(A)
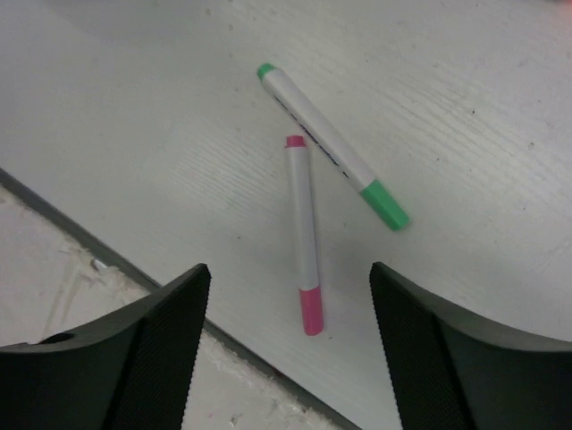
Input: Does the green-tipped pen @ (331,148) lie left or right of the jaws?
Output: right
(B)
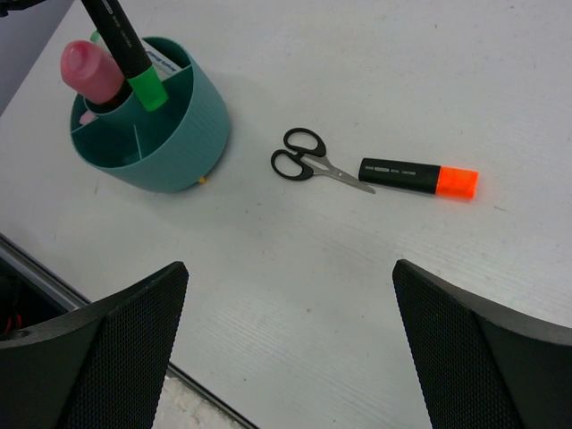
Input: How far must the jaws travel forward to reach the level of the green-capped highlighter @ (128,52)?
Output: 192 mm
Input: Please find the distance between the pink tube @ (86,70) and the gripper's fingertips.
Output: 256 mm
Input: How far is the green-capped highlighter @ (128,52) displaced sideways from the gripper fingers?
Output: 127 mm to the left
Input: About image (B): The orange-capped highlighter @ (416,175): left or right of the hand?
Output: right
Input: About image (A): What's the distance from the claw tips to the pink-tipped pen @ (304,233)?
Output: 68 mm
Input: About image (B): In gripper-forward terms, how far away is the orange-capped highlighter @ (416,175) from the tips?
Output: 157 mm
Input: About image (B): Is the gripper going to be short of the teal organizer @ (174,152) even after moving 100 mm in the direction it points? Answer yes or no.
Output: yes
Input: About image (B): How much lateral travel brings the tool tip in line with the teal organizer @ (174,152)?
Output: 110 mm to the left
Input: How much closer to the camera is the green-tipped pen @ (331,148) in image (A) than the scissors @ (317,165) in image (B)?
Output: 170 mm
